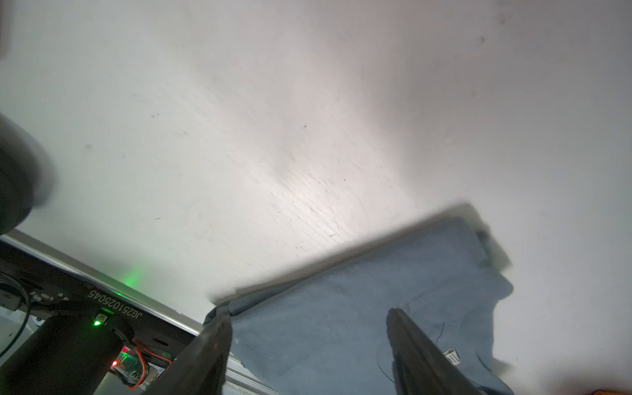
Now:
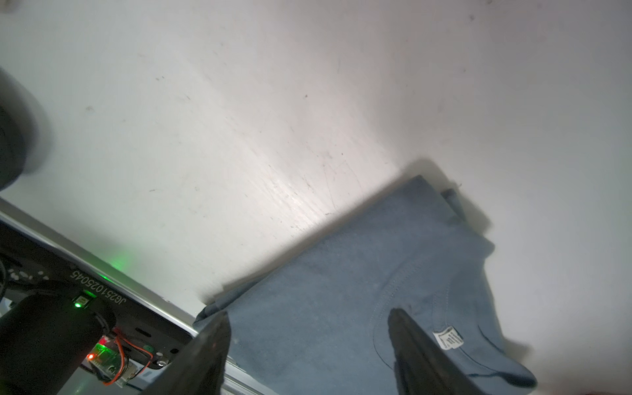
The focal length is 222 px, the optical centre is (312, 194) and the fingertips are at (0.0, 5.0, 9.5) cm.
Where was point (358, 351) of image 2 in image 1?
[360, 359]
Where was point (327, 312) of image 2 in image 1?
[339, 326]
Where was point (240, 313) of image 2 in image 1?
[252, 319]
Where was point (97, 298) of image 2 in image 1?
[115, 314]
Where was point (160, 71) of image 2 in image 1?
[155, 108]
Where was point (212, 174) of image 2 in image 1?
[215, 202]
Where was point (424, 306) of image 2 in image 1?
[434, 330]
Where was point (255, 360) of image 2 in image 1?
[261, 361]
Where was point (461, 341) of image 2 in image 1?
[458, 361]
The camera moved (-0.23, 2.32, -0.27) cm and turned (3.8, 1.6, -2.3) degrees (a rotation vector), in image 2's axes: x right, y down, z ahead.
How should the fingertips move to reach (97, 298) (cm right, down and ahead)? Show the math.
In image 1: (115, 314)
Lens distortion: small
Without the rotation = (115, 314) rotated by (-3.8, -1.6, 2.3) degrees = (90, 329)
Parallax in y = 329 − 298 = 31 px
Pixels from centre = 329 − 194 = 135 px
Depth = (focal length × move down − pixels from centre × move ahead) ÷ parallax = (222 × 2.32 − 135 × (-0.27)) ÷ 31 = (515.04 − (-36.45)) ÷ 31 = 551.49 ÷ 31 = 17.8 cm
Right of the camera ≈ -17.3 cm
Down from the camera ≈ 7.8 cm
From the fingertips = (right, down, depth) − fingertips = (-17.3, 7.8, 17.8) − (0.0, 5.0, 9.5) = (-17.3, 2.8, 8.3) cm
If I closed now, would that point be between the fingertips? no
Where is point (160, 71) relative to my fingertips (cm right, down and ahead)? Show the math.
In image 1: (155, 108)
Lens distortion: small
Without the rotation = (155, 108) rotated by (-3.8, -1.6, 2.3) degrees = (153, 117)
Parallax in y = 117 − 71 = 46 px
Pixels from centre = 117 − 194 = -77 px
Depth = (focal length × move down − pixels from centre × move ahead) ÷ parallax = (222 × 2.32 − (-77) × (-0.27)) ÷ 46 = (515.04 − 20.79) ÷ 46 = 494.25 ÷ 46 = 10.7 cm
Right of the camera ≈ -7.3 cm
Down from the camera ≈ -5.6 cm
From the fingertips = (right, down, depth) − fingertips = (-7.3, -5.6, 10.7) − (0.0, 5.0, 9.5) = (-7.3, -10.6, 1.2) cm
If I closed now, would that point be between the fingertips? no
